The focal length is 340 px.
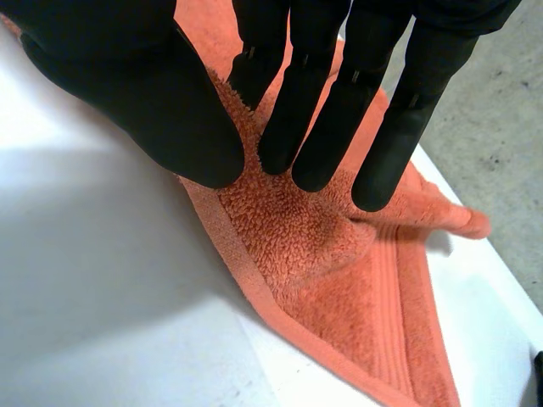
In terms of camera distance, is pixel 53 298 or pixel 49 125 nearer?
pixel 53 298

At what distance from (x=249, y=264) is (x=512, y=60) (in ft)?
1.865

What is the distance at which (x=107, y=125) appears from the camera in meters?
0.144

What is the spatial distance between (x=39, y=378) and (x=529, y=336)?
49.4cm

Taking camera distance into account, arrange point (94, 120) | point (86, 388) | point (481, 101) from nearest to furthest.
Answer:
point (86, 388), point (94, 120), point (481, 101)

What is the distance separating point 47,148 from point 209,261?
0.245ft

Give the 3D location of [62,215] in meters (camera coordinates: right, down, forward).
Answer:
(-0.070, 0.005, 0.113)

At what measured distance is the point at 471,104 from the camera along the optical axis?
0.539 m

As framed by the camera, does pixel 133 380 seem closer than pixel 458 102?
Yes

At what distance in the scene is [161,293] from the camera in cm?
12.1

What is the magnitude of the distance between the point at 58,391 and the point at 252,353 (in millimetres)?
67

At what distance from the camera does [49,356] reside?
0.298 feet

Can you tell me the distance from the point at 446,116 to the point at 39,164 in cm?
60.1

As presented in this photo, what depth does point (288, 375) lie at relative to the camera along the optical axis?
13.7cm

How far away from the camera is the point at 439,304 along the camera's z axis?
0.877ft

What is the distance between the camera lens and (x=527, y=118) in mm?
496

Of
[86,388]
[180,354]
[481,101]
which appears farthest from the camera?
[481,101]

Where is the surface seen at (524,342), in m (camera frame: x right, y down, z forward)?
(0.283, 0.156, 0.366)

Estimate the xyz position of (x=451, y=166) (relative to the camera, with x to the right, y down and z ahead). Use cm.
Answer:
(31.2, -5.8, 56.6)

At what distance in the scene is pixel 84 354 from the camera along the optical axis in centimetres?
9.6

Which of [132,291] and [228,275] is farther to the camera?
[228,275]

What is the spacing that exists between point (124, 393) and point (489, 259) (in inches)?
20.45

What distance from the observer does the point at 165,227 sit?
137mm
